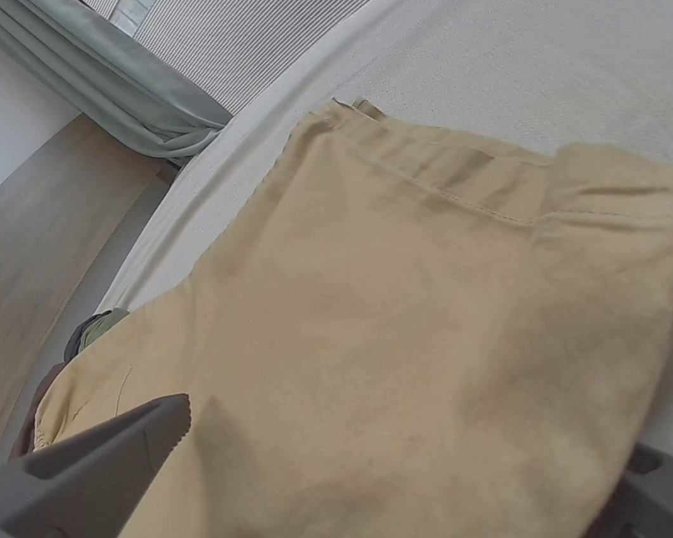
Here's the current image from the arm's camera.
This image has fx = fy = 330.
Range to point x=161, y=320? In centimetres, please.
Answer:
It's roughly 23.4 centimetres from the lens.
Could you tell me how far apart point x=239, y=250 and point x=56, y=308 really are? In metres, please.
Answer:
~0.929 metres
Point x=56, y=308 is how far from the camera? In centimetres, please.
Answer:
Looks like 74.9 centimetres.
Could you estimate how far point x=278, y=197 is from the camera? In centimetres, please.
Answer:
The depth is 18.6 centimetres.
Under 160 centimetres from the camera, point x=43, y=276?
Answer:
yes
